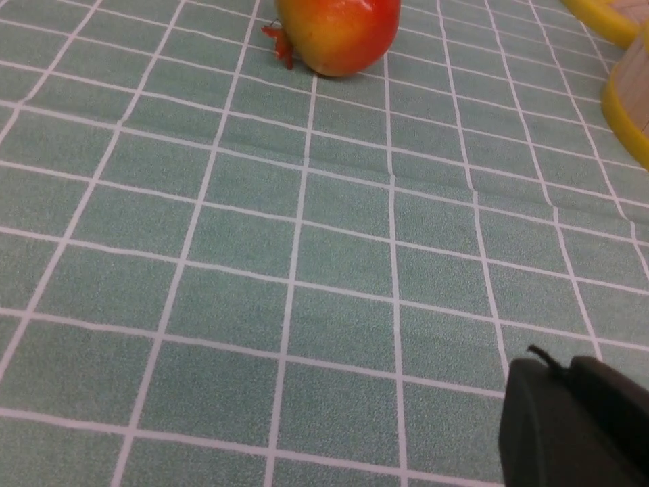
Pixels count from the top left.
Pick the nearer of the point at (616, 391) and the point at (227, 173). the point at (616, 391)
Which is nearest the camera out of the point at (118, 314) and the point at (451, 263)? the point at (118, 314)
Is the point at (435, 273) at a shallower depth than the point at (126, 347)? nope
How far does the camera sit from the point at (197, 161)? 30.8 cm
